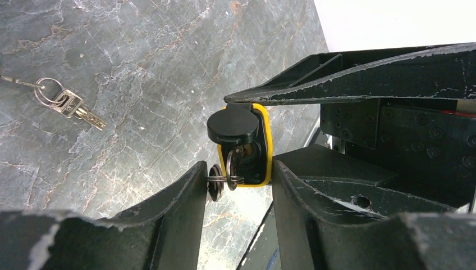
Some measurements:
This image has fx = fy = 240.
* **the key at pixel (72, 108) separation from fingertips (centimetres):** 13.9
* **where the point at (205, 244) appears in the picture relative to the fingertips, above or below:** below
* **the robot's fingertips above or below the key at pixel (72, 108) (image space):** below
